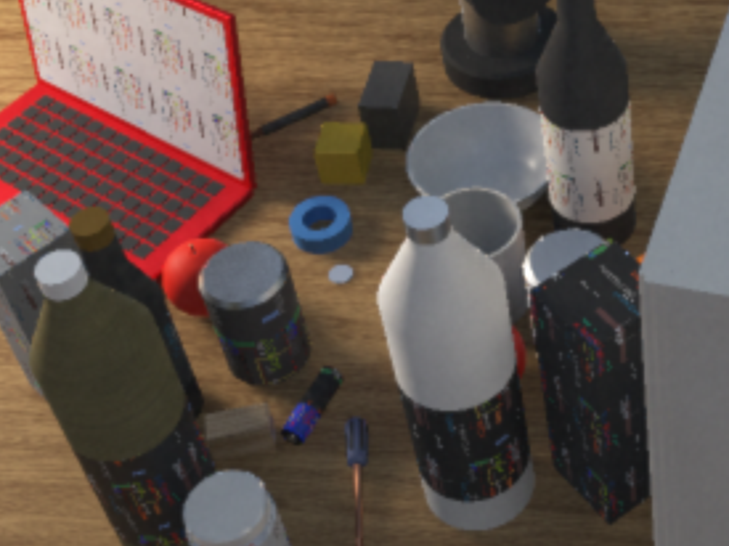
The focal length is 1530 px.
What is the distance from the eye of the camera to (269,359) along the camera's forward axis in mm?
1293

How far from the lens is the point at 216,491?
43.98 inches

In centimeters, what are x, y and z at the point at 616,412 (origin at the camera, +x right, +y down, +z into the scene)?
(17.9, 9.9, 107.8)

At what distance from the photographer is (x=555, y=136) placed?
127.1cm

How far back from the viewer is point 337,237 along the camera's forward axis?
1.408m

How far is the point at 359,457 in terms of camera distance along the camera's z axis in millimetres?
1237

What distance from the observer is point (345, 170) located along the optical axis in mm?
1458

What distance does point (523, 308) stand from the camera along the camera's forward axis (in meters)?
1.323

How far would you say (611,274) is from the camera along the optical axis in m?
1.055

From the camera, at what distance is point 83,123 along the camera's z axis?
157.8 cm
